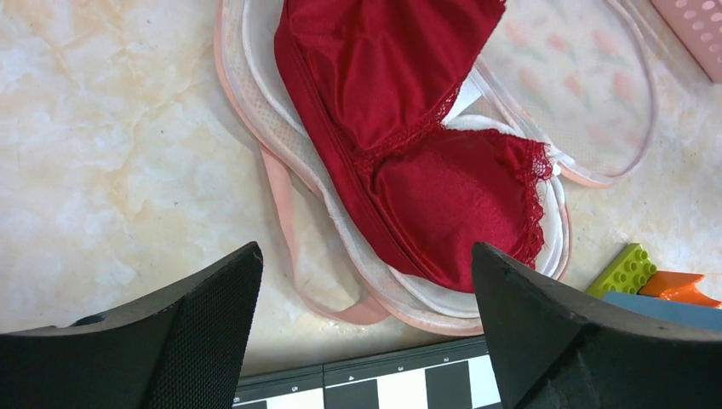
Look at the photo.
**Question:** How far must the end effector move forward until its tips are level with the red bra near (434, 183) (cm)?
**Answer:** ~9.1 centimeters

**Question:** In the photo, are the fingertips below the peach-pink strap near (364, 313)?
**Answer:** No

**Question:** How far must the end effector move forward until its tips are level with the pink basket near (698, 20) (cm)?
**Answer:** ~29.5 centimeters

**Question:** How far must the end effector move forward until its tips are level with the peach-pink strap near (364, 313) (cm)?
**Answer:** ~2.8 centimeters

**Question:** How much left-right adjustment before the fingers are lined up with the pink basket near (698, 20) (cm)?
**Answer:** Right: 33.1 centimeters

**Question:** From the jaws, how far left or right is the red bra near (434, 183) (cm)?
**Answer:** Right: 4.6 centimeters

